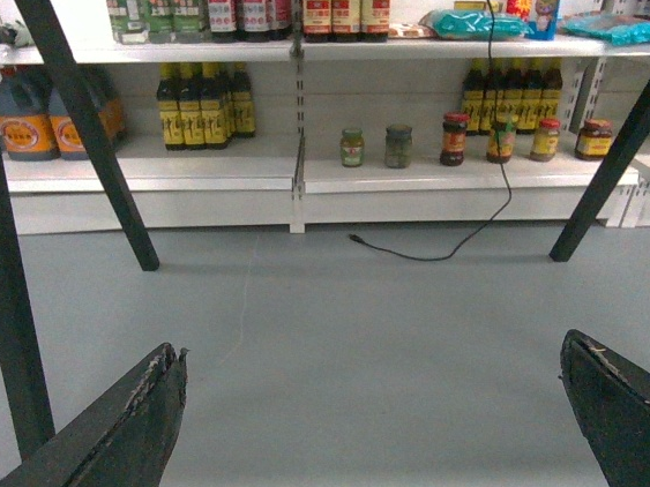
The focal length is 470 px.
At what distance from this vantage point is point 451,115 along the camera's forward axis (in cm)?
125.1

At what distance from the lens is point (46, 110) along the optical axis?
1.297 m

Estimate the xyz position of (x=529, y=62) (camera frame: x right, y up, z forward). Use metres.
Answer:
(0.643, 0.572, 1.462)

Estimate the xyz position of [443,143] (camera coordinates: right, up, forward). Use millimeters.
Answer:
(326, 277, 1283)

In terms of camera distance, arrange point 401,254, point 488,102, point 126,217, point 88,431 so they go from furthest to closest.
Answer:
point 488,102 > point 401,254 > point 126,217 > point 88,431

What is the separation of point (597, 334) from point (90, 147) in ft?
3.538

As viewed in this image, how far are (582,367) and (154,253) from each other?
45.69 inches

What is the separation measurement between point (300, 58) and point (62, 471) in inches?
45.53

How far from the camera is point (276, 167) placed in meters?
1.293

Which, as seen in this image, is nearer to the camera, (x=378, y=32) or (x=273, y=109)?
(x=378, y=32)

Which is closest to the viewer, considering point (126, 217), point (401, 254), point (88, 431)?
point (88, 431)

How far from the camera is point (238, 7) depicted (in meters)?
1.174

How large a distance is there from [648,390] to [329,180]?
117.3 centimetres

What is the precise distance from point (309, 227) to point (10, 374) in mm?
851

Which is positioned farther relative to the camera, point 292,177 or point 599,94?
point 599,94

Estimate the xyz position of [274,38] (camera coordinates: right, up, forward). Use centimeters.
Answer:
(-13.4, 53.8, 121.8)

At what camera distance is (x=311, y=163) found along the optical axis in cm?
133.6

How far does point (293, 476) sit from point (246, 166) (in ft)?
2.787

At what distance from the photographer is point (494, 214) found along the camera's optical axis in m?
1.296

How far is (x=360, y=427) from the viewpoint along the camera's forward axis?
766mm

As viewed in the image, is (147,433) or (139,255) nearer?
(147,433)

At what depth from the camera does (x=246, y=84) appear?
1.458 meters

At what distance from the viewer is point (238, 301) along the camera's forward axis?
105.2cm
